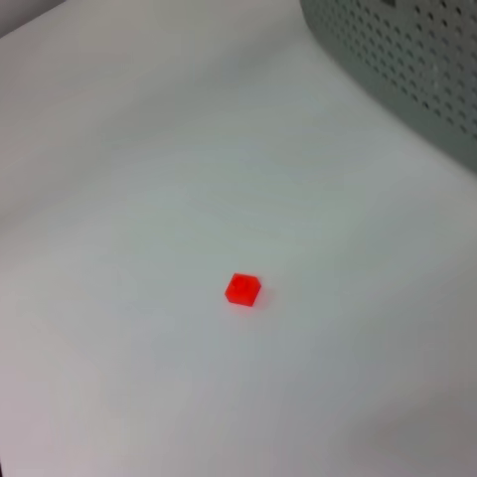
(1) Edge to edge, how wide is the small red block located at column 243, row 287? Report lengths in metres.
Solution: 0.018 metres
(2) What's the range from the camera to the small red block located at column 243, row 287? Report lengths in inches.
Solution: 13.9 inches
